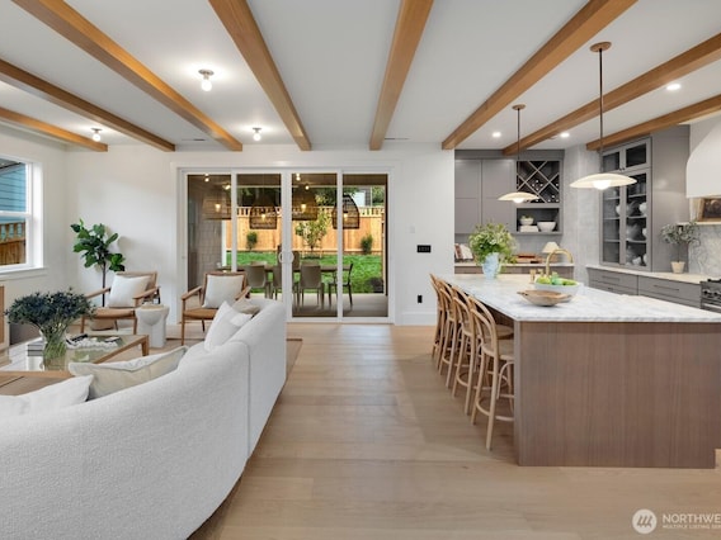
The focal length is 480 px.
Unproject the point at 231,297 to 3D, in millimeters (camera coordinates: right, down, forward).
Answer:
(-1531, 324, 5610)

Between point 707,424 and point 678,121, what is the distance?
3663 mm

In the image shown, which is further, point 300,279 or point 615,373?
point 300,279

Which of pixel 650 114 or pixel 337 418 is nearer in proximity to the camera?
pixel 337 418

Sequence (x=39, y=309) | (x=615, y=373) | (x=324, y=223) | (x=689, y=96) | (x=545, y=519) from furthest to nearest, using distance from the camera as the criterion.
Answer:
(x=324, y=223), (x=689, y=96), (x=39, y=309), (x=615, y=373), (x=545, y=519)

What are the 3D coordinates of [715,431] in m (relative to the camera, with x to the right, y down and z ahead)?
(1.85, 0.84, 2.56)

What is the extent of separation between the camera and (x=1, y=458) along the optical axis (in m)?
1.18

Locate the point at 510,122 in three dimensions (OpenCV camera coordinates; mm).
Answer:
(1694, -1669, 5450)

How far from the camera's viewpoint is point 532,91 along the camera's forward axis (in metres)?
4.35

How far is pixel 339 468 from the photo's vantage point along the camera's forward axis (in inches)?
98.9

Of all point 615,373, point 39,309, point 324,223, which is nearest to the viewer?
point 615,373

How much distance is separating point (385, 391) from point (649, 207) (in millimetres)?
3974

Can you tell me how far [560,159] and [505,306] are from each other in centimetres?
489

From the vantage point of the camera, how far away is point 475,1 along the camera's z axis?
272 cm

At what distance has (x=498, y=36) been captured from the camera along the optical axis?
3176 mm

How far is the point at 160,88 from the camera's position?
12.9 feet

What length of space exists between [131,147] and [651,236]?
22.5 ft

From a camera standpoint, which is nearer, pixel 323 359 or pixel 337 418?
pixel 337 418

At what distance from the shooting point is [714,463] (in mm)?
2565

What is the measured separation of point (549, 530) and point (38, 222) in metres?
6.87

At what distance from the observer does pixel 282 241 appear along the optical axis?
271 inches

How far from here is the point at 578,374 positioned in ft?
8.46

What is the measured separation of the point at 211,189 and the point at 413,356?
12.9 feet
